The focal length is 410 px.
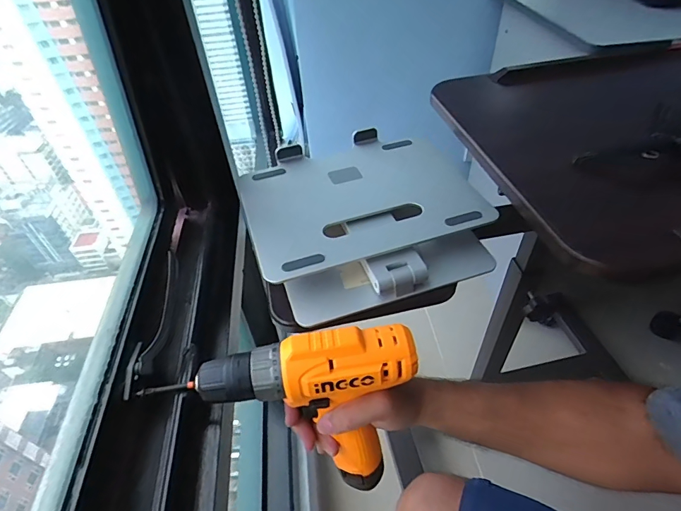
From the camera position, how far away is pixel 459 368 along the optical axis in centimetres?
104.6

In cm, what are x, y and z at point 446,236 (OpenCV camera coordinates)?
(11.6, -2.1, 44.5)

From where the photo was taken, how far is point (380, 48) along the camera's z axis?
1.06 m

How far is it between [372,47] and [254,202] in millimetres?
784

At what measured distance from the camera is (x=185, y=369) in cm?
37.6

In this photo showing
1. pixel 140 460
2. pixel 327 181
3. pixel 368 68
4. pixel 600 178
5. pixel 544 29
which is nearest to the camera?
pixel 140 460

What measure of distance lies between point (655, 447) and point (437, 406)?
0.646ft

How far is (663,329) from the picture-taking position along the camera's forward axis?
39.80 inches

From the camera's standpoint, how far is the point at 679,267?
1.108 feet

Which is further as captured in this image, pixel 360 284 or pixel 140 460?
pixel 360 284

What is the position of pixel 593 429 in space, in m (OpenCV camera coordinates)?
(0.239, 0.164, 0.385)

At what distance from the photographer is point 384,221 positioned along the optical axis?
46.9 centimetres

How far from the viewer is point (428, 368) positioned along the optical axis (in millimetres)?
1063

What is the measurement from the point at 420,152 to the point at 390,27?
1.807ft

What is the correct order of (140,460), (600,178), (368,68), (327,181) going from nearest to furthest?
(140,460), (600,178), (327,181), (368,68)

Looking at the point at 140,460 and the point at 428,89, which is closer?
the point at 140,460

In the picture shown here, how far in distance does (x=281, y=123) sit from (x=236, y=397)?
4.455ft

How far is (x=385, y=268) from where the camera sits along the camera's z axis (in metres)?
0.43

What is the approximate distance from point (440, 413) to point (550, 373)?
0.67 meters

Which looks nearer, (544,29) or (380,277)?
(380,277)

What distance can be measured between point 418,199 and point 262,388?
277 millimetres

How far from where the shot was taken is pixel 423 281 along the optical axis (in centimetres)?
43.2

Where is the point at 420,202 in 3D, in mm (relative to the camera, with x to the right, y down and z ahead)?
(95, -63, 481)
